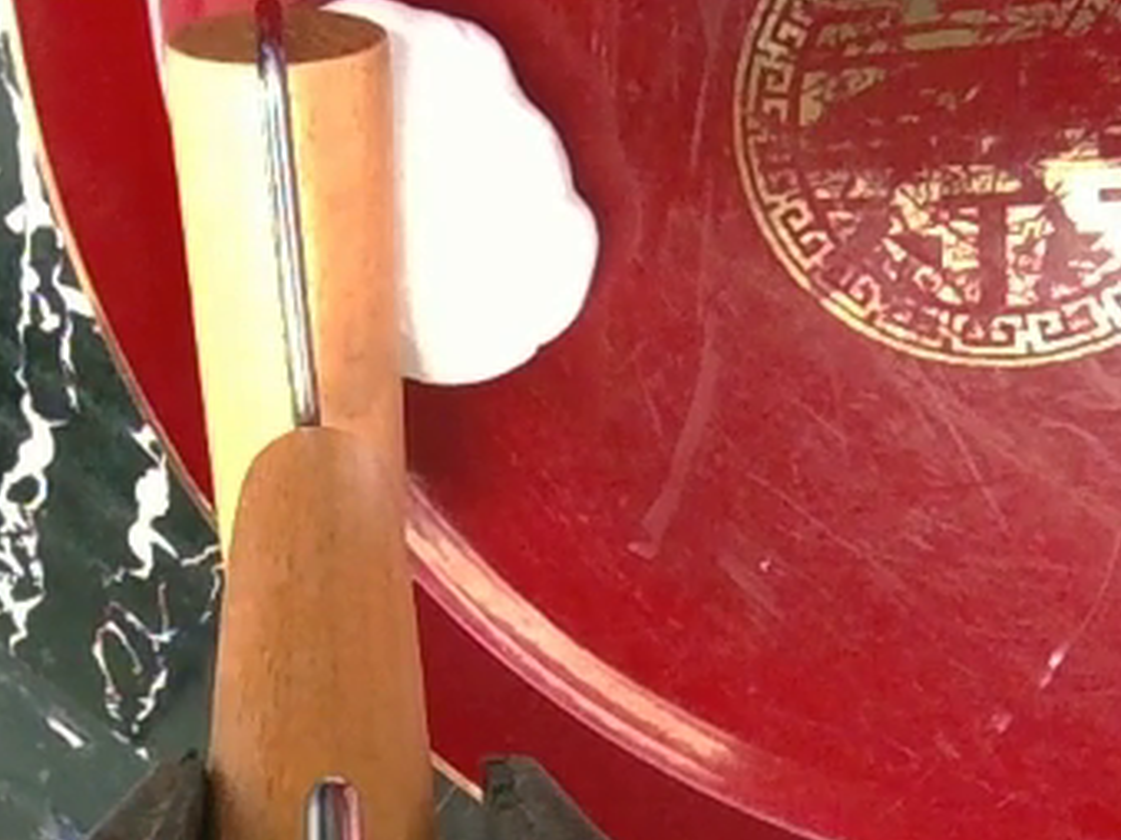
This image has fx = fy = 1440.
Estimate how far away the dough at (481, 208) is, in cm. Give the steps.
True span ~ 5.4 cm
Edges: (444, 16), (513, 369)
Span in pixels = sqrt((513 - 444)**2 + (369 - 16)**2) = 360 px
Distance = focal length * true span / span in pixels = 1440 * 5.4 / 360 = 21.6 cm
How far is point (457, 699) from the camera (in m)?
0.288
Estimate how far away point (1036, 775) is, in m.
0.242
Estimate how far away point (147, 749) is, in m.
0.389
